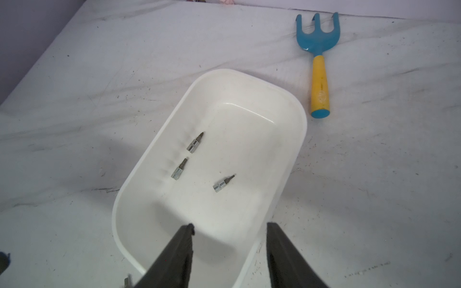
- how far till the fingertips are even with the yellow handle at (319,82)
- Around 20.2 cm forward.
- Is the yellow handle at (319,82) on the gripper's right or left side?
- Right, as far as I can tell.
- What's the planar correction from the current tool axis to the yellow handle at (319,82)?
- Go 14.2 cm right and 5.2 cm up.
